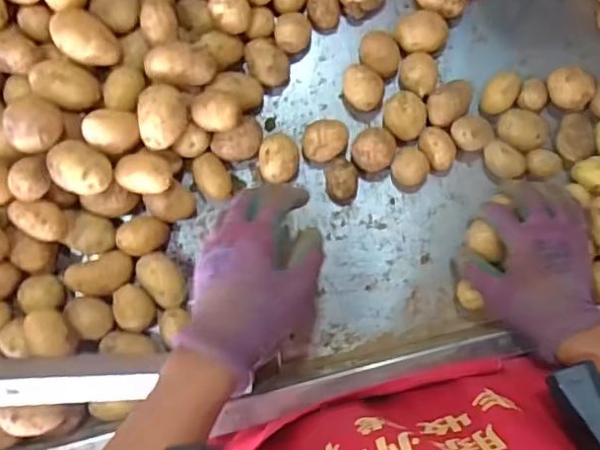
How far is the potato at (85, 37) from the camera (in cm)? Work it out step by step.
Endpoints: (51, 17), (118, 62)
Physical span ≈ 6.5 cm
Apparent span = √((118 - 51)² + (62 - 17)²) = 81 px
Focal length ≈ 570 px
Depth = focal length · physical span / apparent span = 570 · 6.5 / 81 = 45.7 cm
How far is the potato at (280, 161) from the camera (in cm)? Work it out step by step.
Endpoints: (278, 133), (278, 183)
Physical span ≈ 4.7 cm
Apparent span = 183 - 133 = 50 px
Depth = focal length · physical span / apparent span = 570 · 4.7 / 50 = 53.6 cm
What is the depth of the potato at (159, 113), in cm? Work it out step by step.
Endpoints: (161, 83), (161, 151)
Physical span ≈ 5.6 cm
Apparent span = 151 - 83 = 68 px
Depth = focal length · physical span / apparent span = 570 · 5.6 / 68 = 46.9 cm
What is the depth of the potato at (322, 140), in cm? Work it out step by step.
Endpoints: (301, 142), (348, 142)
Physical span ≈ 4.4 cm
Apparent span = 348 - 301 = 47 px
Depth = focal length · physical span / apparent span = 570 · 4.4 / 47 = 53.4 cm
